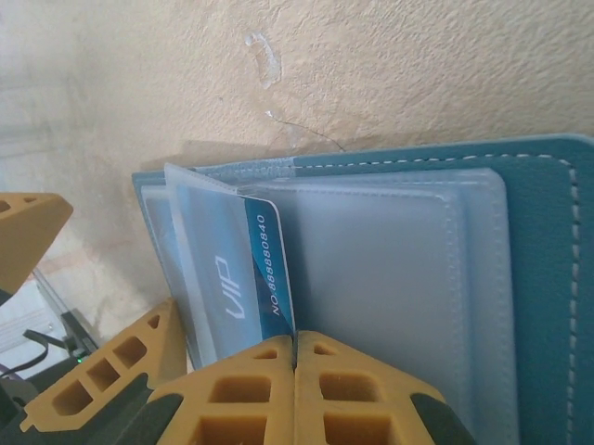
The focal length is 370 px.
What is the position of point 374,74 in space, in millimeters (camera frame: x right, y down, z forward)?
(15, -28, 70)

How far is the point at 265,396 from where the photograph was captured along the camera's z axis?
0.07 meters

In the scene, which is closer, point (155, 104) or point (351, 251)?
point (351, 251)

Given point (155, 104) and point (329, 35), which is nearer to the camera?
point (329, 35)

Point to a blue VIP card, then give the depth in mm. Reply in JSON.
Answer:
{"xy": [243, 269], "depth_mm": 109}

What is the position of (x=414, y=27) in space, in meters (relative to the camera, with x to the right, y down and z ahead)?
(0.021, -0.033, 0.063)

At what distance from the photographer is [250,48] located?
3.62 inches

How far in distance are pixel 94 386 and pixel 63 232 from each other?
24.3 centimetres

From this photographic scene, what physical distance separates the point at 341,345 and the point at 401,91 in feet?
0.18

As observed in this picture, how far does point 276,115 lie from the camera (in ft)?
0.30

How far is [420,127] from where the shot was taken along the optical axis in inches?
2.65

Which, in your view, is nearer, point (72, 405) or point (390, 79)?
point (390, 79)

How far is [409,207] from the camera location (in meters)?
0.07

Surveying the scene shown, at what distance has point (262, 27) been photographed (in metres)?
0.09

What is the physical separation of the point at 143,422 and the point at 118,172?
0.15m

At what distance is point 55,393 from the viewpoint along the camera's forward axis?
0.13 meters

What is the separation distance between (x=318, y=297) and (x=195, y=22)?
0.09m

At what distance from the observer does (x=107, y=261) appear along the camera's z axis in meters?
0.25
